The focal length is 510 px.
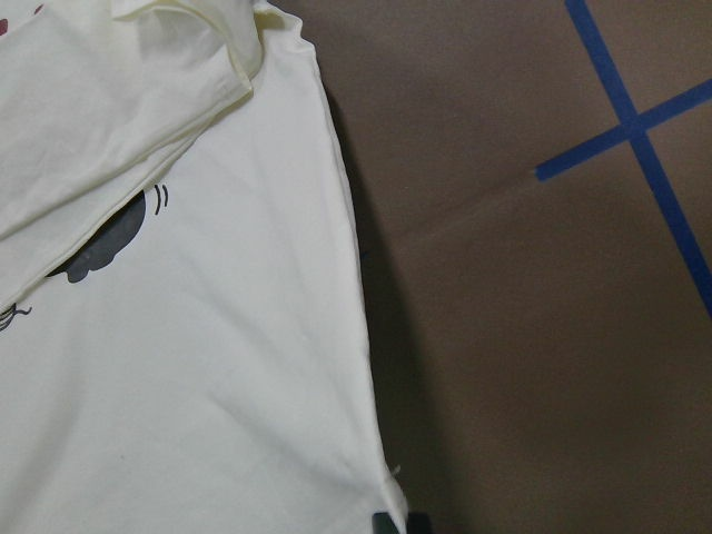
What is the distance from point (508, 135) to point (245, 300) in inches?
7.57

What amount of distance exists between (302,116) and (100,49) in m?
0.165

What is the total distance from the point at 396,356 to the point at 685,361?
173 mm

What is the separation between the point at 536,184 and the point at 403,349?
0.136 meters

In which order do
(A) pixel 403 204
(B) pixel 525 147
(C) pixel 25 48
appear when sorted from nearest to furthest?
(B) pixel 525 147 < (A) pixel 403 204 < (C) pixel 25 48

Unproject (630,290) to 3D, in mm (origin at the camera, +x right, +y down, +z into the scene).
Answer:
(162, 15, 306)

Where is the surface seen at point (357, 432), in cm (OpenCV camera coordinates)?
(0.0, 6.1, 18.7)

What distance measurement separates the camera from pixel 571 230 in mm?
311

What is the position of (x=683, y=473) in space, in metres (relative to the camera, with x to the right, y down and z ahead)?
(0.197, 0.126, 0.309)

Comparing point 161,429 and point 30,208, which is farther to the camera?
point 30,208

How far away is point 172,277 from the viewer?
36.0 cm

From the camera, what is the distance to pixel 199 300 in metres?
0.346

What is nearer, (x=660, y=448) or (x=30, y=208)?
(x=660, y=448)

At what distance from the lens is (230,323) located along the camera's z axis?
33.0 cm

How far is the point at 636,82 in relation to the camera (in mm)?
292

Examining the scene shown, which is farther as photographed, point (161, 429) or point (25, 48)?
point (25, 48)

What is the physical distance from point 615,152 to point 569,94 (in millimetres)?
44

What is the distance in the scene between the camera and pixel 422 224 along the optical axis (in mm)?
332

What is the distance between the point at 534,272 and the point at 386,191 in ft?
0.347

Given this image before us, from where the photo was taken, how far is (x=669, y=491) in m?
0.313

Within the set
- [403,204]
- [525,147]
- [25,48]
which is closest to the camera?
[525,147]

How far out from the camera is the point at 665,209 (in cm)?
29.7

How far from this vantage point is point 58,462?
0.383 meters
